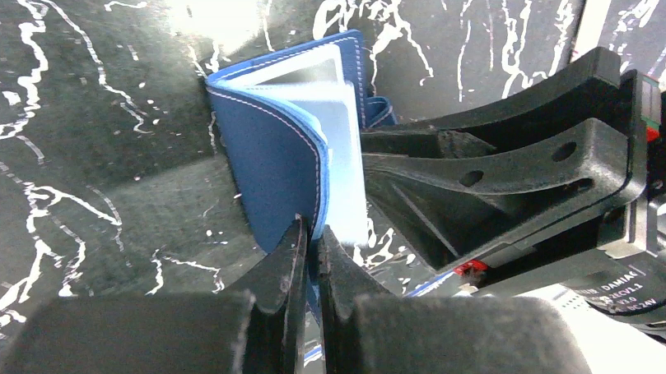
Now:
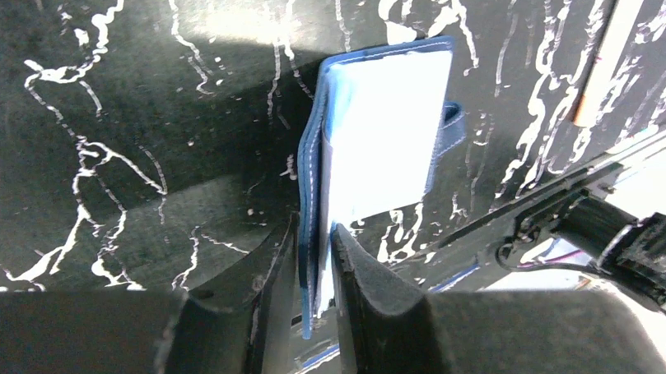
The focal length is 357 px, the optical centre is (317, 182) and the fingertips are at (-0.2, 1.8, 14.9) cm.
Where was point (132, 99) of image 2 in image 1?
[72, 146]
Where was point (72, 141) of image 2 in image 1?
[19, 188]
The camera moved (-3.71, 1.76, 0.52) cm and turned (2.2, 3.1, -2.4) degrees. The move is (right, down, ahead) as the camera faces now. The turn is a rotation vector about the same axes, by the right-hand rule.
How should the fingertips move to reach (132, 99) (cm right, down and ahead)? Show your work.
Match in image 1: (72, 146)
Lens distortion: small
With the camera's turn undone = (72, 146) rotated by (-2.2, -3.1, 2.4) degrees = (45, 148)
Disparity in x = 45 − 132 = -87 px
Pixels from centre = 45 − 317 = -272 px
Depth = (focal length × move right − pixels from centre × move ahead) ÷ disparity = (357 × (-3.71) − (-272) × 0.52) ÷ (-87) = (-1324.47 − (-141.44)) ÷ (-87) = -1183.03 ÷ (-87) = 13.6 cm
Right of the camera = (x − centre x) × depth ÷ focal length = (132 − 317) × 13.6 ÷ 357 = -7.0 cm
Down from the camera = (y − centre y) × depth ÷ focal length = (99 − 182) × 13.6 ÷ 357 = -3.2 cm
Offset = (right, down, depth) − fingertips = (-7.0, -3.2, 13.6) − (-0.2, 1.8, 14.9) = (-6.8, -5.0, -1.3) cm
Between the fingers? no
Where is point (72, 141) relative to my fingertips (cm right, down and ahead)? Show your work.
Match in image 1: (19, 188)
Lens distortion: small
With the camera's turn undone = (19, 188) rotated by (-2.2, -3.1, 2.4) degrees = (-16, 189)
Disparity in x = -16 − 72 = -88 px
Pixels from centre = -16 − 317 = -333 px
Depth = (focal length × move right − pixels from centre × move ahead) ÷ disparity = (357 × (-3.71) − (-333) × 0.52) ÷ (-88) = (-1324.47 − (-173.16)) ÷ (-88) = -1151.31 ÷ (-88) = 13.1 cm
Right of the camera = (x − centre x) × depth ÷ focal length = (72 − 317) × 13.1 ÷ 357 = -9.0 cm
Down from the camera = (y − centre y) × depth ÷ focal length = (141 − 182) × 13.1 ÷ 357 = -1.5 cm
Offset = (right, down, depth) − fingertips = (-9.0, -1.5, 13.1) − (-0.2, 1.8, 14.9) = (-8.8, -3.3, -1.8) cm
Between the fingers? no
